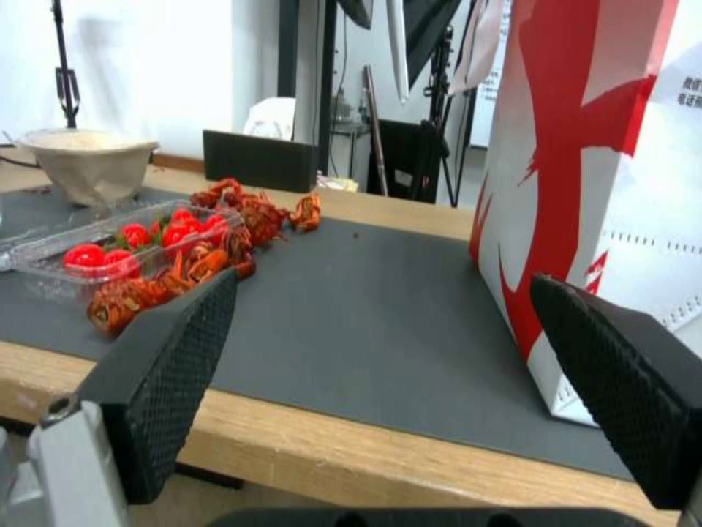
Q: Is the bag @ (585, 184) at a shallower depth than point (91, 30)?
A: Yes.
